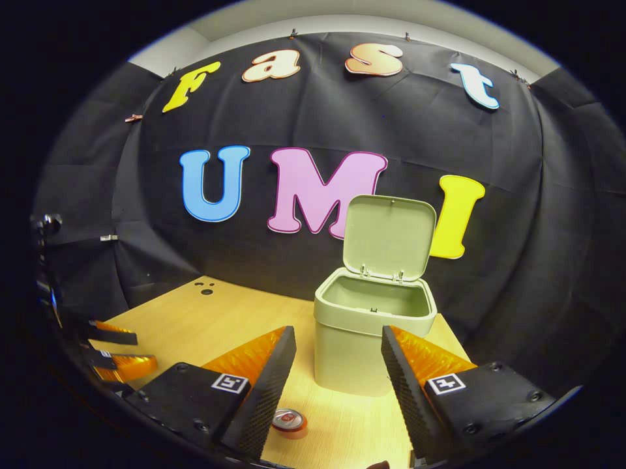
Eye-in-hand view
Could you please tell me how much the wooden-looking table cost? I'm sorry, but the photo doesn't show what the table cost.
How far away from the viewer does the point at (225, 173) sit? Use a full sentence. In camera coordinates, the point at (225, 173) has a depth of 64.9 cm.
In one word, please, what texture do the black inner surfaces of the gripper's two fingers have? Ridged
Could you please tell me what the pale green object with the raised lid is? A small bin.
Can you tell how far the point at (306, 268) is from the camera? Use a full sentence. Along the camera's viewing axis, the point at (306, 268) is 73.2 cm out.
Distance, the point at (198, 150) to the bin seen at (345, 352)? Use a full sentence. distance from the point at (198, 150) to the bin seen at (345, 352) is roughly 82.4 cm
